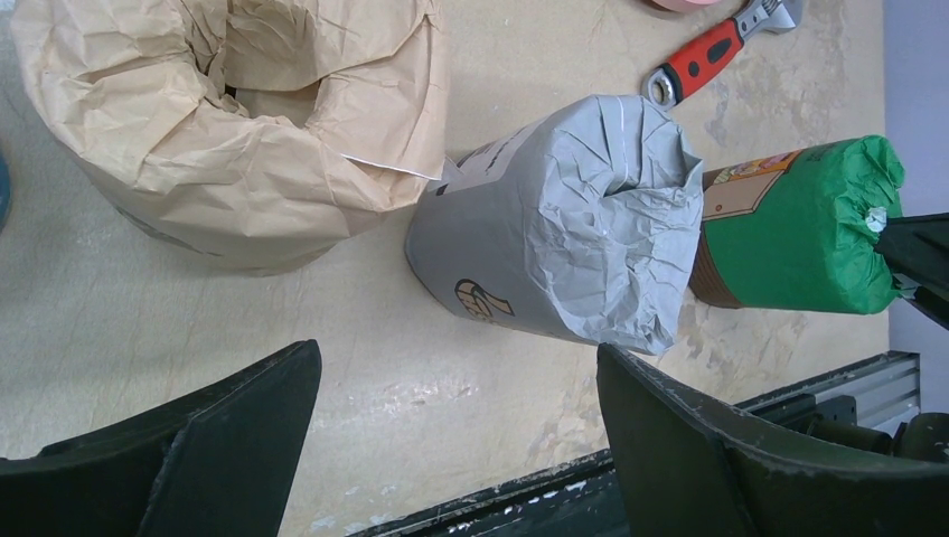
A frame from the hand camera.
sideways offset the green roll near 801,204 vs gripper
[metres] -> Right by 0.211 m
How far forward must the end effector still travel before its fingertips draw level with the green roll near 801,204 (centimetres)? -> 15.3 cm
